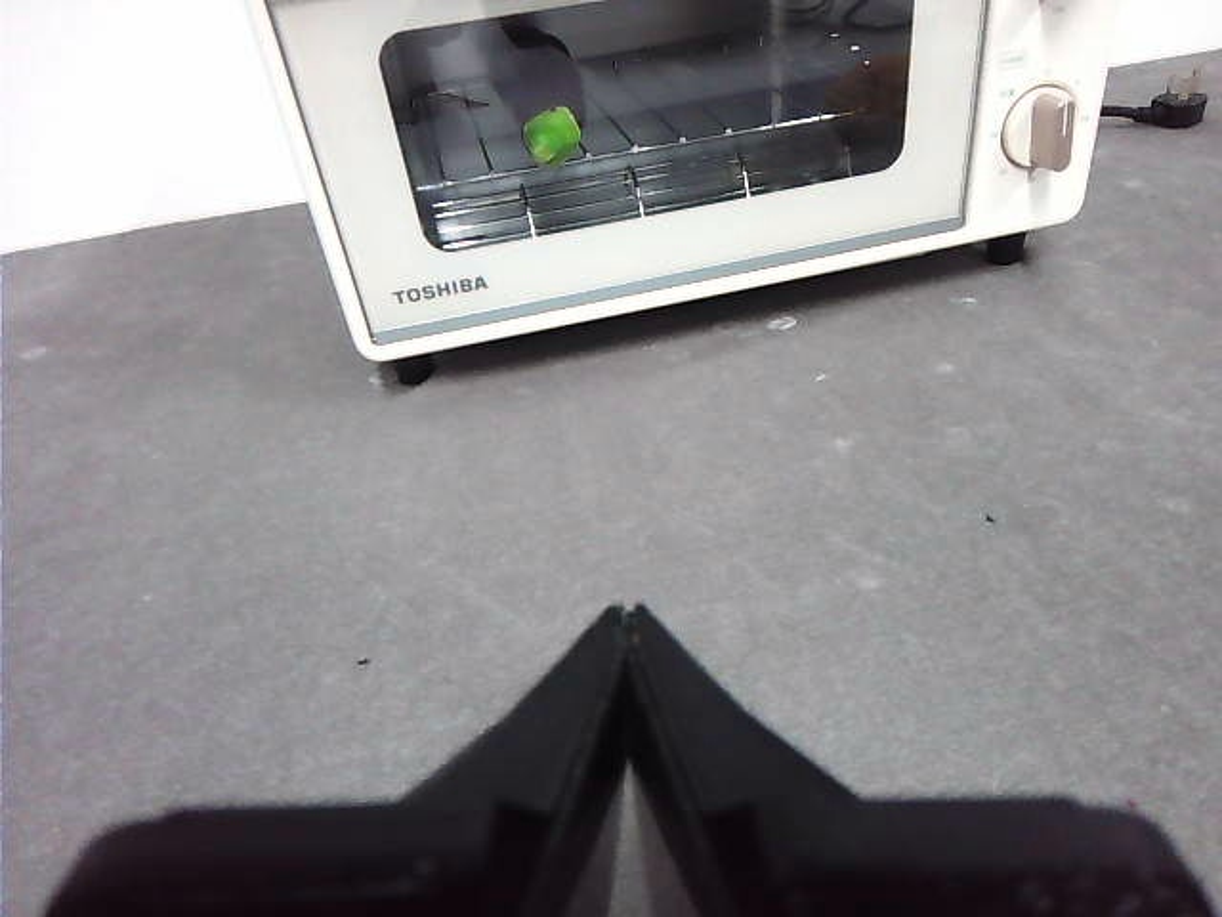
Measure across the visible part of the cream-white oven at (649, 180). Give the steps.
Actual size ≈ 35.8 cm
Opposite edges: (306, 180), (1085, 180)
Size in pixels = 1085 - 306 = 779 px
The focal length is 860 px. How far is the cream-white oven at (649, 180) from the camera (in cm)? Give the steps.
Depth = focal length × actual size / size in pixels = 860 × 35.8 / 779 = 39.5 cm
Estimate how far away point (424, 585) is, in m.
0.31
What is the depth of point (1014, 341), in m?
0.40
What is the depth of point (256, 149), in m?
0.68
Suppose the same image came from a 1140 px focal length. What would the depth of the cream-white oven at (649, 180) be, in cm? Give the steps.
Depth = focal length × actual size / size in pixels = 1140 × 35.8 / 779 = 52.4 cm
